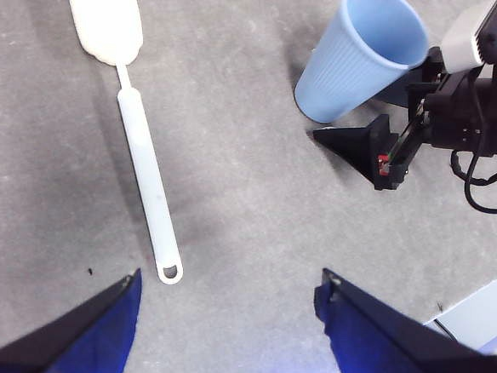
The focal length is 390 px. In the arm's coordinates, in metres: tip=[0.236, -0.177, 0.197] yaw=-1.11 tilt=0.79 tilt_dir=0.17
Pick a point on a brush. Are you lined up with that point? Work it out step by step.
Brush: pixel (143, 163)
Spot straight below the gripper: (162, 337)
Offset right in the picture ≈ -0.028 m
Offset up in the picture ≈ 0.133 m
Picture right, in the arm's axes = (cos(yaw), sin(yaw)) = (cos(-1.11), sin(-1.11)) = (0.445, -0.896)
Picture up, in the arm's axes = (-sin(yaw), cos(yaw)) = (0.896, 0.445)
Move = offset right * picture right + offset up * picture up = -0.028 * (0.445, -0.896) + 0.133 * (0.896, 0.445) = (0.107, 0.084) m
Target = tip + move = (0.236, -0.177) + (0.107, 0.084) = (0.343, -0.093) m
Length of the move = sqrt(0.107^2 + 0.084^2) = 0.136 m
Lined up (within 0.02 m)? 0.136 >= 0.02, so no
